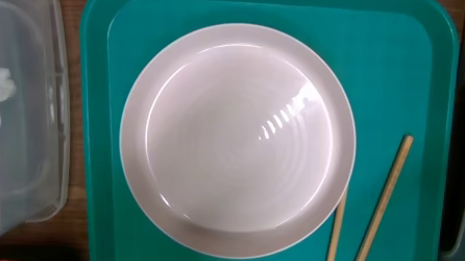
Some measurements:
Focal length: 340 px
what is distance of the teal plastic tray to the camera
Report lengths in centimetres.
28.8 cm
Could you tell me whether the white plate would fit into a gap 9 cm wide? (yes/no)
no
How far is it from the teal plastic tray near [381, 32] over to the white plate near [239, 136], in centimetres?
15.0 cm
